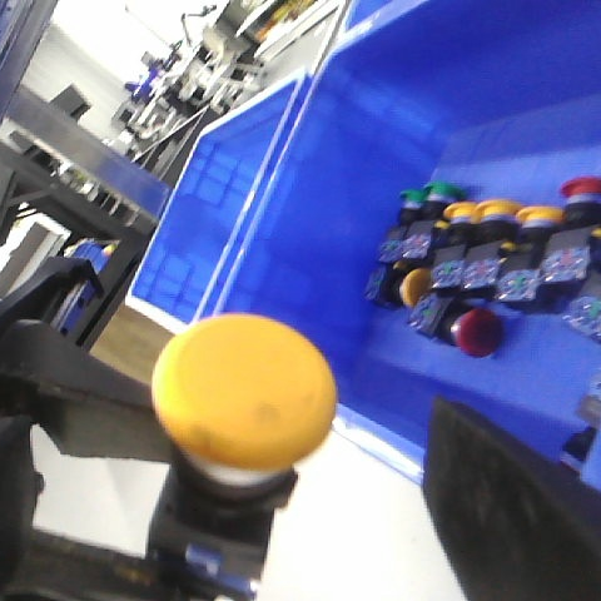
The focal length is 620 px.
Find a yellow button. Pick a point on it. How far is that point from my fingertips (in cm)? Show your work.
Where the fingertips would meet: at (232, 455), depth ≈ 11.7 cm
Yellow button: at (243, 388), depth ≈ 12.2 cm
Forward = object depth - fingertip depth = 12.2 - 11.7 = 0.5 cm
Right of the fingertips ≈ 0.2 cm
Down from the fingertips ≈ -1.2 cm
Distance = √(forward² + right² + down²) = √(0.5² + 0.2² + (-1.2)²) = 1.3 cm
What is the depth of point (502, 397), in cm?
45.7
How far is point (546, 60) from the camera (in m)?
0.477
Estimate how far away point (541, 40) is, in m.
0.457
